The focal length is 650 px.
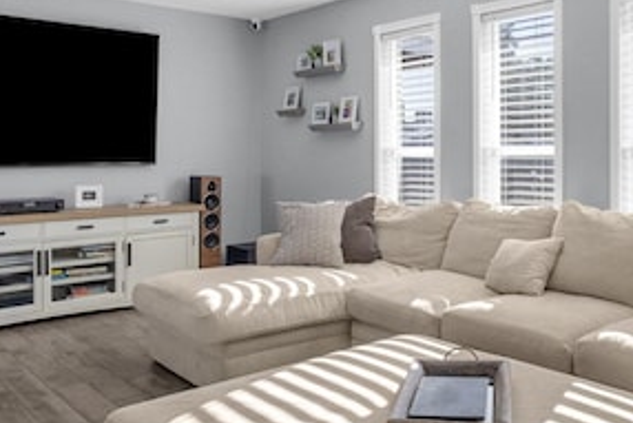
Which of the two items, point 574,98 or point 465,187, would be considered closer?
point 574,98

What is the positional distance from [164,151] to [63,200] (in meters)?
0.97

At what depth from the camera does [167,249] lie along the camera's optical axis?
557 centimetres

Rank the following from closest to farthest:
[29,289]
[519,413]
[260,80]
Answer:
[519,413] < [29,289] < [260,80]

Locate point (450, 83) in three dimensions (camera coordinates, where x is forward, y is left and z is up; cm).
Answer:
(442, -95, 90)

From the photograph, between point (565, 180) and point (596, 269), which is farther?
point (565, 180)

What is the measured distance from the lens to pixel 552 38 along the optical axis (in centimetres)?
373

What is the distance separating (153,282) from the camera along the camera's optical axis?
152 inches

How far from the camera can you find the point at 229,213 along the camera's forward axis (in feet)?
21.1

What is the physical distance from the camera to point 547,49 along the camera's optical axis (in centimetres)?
378

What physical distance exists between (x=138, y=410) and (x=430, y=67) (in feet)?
10.9

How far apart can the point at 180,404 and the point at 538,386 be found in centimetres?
109

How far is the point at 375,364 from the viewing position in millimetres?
2348

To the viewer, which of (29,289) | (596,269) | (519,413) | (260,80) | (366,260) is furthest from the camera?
(260,80)

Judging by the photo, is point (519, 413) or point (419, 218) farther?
point (419, 218)

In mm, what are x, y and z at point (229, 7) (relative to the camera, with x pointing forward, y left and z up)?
(5867, 746, 1825)

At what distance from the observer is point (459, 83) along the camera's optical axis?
4345mm

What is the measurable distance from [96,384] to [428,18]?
3089 mm

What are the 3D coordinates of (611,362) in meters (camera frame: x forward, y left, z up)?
(2.35, -1.11, -0.56)

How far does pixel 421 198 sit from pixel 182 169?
2.37 m

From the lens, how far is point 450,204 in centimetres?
415

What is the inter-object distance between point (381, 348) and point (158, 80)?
4.03 m

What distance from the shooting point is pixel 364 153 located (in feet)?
17.2
